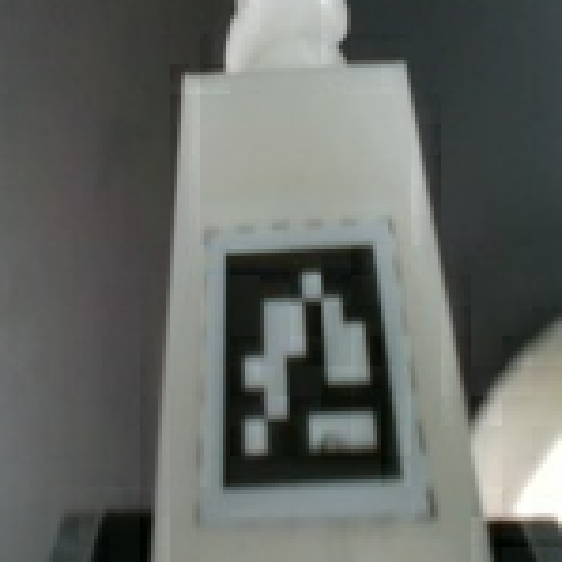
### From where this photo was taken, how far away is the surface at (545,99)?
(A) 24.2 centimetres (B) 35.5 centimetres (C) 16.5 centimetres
C

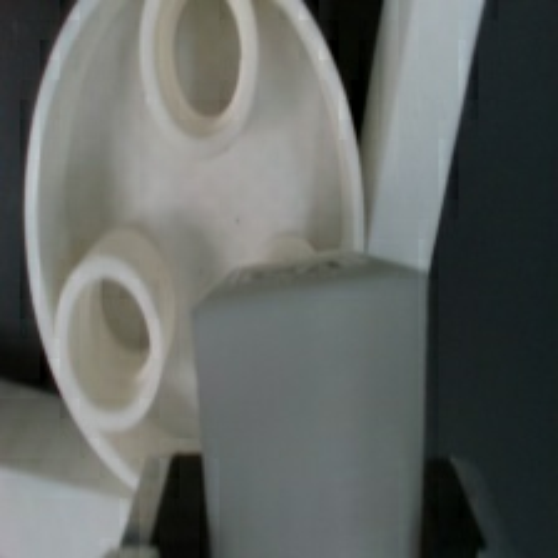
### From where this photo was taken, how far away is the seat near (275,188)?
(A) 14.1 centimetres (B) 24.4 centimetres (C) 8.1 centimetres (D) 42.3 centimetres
A

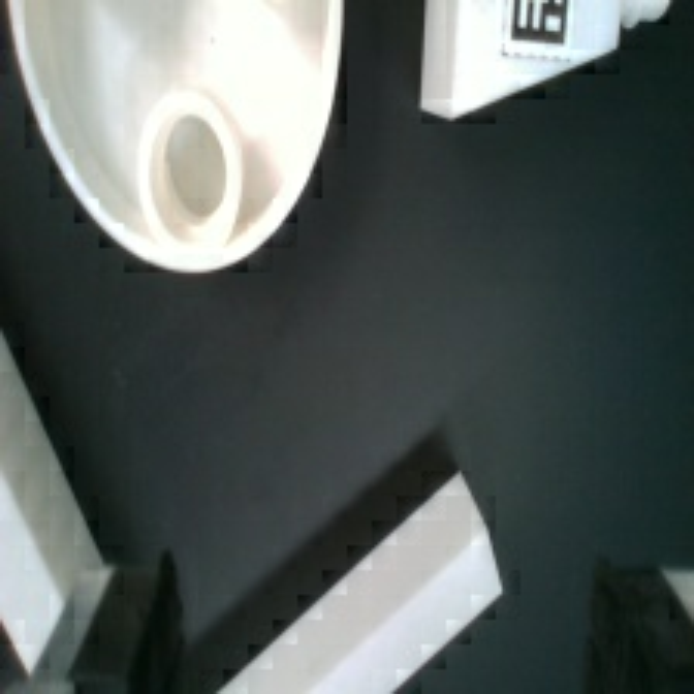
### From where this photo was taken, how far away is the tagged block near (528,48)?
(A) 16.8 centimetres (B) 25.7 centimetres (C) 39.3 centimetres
A

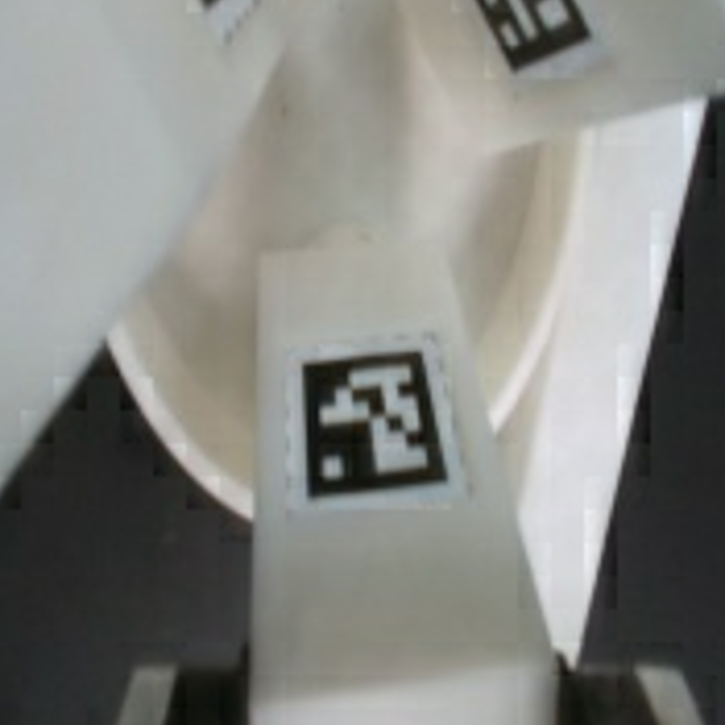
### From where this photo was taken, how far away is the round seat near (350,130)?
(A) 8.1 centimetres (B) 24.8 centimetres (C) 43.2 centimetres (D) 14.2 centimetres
D

